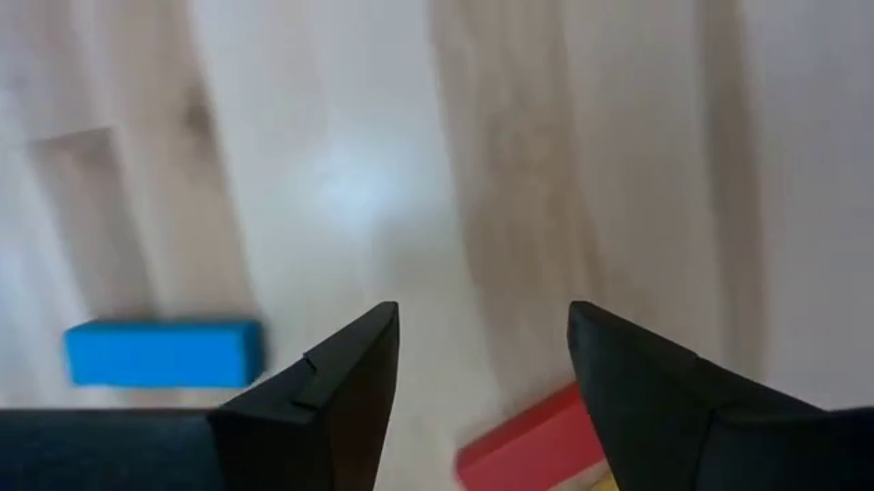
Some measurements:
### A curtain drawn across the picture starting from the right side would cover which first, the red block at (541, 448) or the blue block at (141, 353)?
the red block

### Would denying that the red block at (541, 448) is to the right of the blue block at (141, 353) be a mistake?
yes

